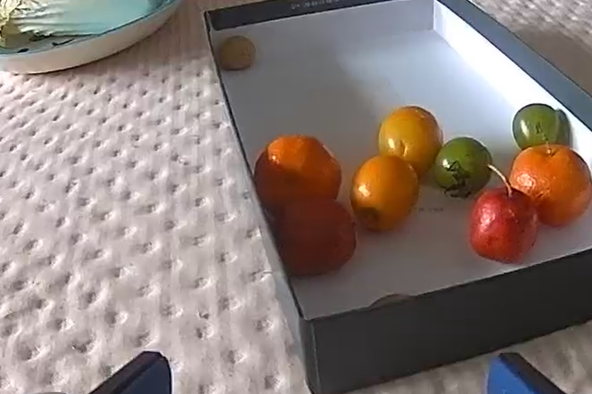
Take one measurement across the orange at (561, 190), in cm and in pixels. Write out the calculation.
Physical size ≈ 3.8 cm
Edge pixels: (526, 149), (582, 213)
Apparent size = √((582 − 526)² + (213 − 149)²) = 85 px
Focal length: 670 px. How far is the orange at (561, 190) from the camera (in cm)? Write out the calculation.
Depth = focal length × physical size ÷ apparent size = 670 × 3.8 ÷ 85 = 30.0 cm
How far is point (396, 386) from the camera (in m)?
0.236
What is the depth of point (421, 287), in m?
0.272
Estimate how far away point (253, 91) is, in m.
0.419
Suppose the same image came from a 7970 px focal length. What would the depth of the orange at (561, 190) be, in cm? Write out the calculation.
Depth = focal length × physical size ÷ apparent size = 7970 × 3.8 ÷ 85 = 356.3 cm
